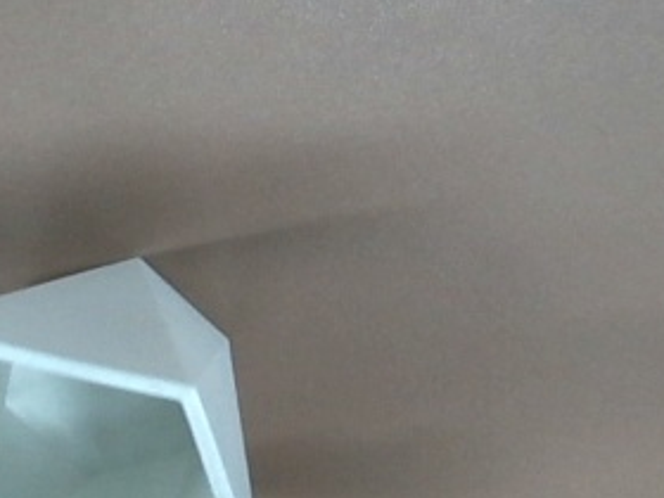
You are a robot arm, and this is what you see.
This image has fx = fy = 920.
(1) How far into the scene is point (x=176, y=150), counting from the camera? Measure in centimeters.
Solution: 23.4 centimeters.
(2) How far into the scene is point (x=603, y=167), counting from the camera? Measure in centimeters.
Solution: 24.2 centimeters.
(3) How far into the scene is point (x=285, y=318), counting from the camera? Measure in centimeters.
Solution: 24.5 centimeters.
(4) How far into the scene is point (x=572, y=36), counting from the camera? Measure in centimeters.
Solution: 23.5 centimeters.
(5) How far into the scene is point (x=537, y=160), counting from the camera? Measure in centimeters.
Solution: 24.1 centimeters.
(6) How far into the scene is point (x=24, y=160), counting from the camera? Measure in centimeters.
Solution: 23.3 centimeters.
